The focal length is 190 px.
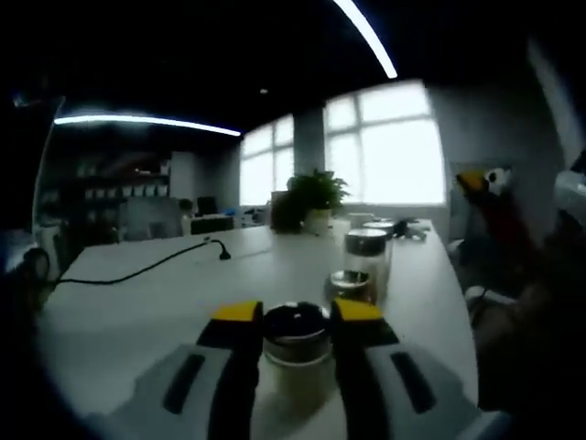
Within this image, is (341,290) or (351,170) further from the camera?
(351,170)

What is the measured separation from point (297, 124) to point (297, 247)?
130.63 inches

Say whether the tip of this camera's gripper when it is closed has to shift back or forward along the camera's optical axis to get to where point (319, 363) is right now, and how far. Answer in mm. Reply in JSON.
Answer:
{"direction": "back", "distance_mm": 26}

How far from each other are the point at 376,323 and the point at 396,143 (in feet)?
9.071

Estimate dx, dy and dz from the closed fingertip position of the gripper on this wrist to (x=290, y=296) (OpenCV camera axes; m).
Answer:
(-0.011, 0.087, 0.193)

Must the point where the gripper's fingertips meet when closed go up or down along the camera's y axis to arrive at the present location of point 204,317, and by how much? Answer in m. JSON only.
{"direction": "down", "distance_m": 0.094}

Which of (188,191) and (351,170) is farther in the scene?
(188,191)

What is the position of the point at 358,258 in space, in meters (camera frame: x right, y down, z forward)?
(0.071, 0.048, 0.216)

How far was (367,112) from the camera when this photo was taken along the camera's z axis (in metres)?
2.470

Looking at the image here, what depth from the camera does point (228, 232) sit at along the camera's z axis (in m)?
1.178

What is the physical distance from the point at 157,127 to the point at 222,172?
248.9 centimetres

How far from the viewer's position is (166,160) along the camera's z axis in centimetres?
426.5

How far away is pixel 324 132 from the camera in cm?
302.6

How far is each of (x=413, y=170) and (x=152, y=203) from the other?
285.1 centimetres

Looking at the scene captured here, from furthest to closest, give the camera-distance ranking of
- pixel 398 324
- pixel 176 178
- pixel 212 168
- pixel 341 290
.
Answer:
pixel 212 168 → pixel 176 178 → pixel 398 324 → pixel 341 290

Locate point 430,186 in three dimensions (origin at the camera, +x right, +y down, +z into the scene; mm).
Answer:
(1695, -411, 2009)

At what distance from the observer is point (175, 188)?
4.460m

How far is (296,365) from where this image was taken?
9.5cm

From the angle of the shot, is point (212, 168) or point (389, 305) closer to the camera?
point (389, 305)

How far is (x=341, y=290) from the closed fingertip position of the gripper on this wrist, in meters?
0.057

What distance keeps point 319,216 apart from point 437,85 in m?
2.701

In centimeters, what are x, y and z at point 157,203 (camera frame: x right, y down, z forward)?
(-106.8, -11.7, 115.3)

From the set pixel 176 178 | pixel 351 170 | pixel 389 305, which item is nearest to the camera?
pixel 389 305

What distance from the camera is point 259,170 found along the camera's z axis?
420.6 cm

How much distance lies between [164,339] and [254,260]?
391 mm

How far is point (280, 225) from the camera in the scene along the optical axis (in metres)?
1.260

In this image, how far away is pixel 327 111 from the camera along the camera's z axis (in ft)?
9.688
